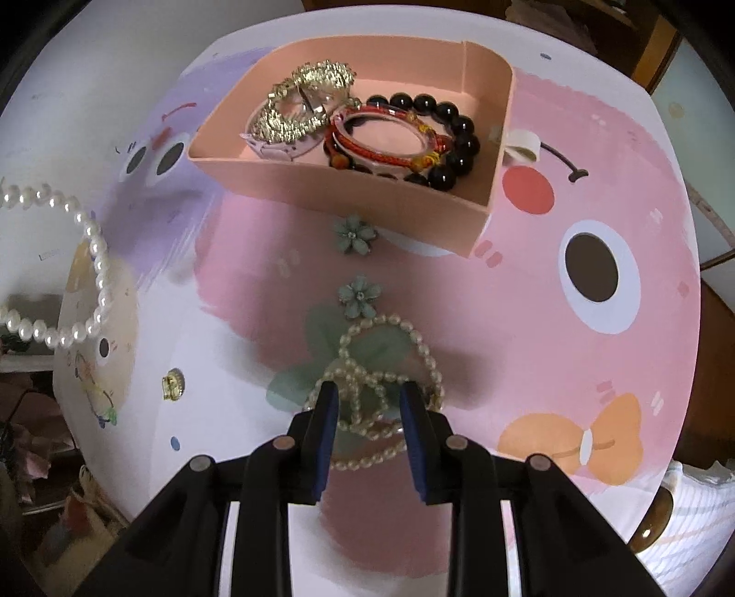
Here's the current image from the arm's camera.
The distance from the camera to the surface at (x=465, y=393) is 125 millimetres.
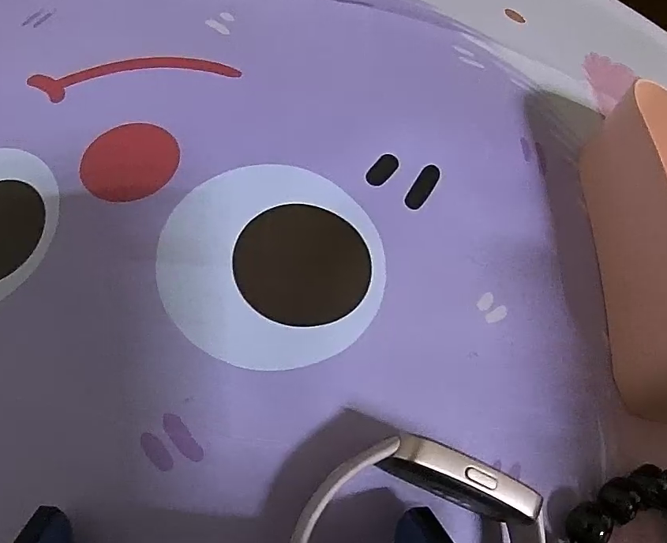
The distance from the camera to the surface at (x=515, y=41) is 227 millimetres.
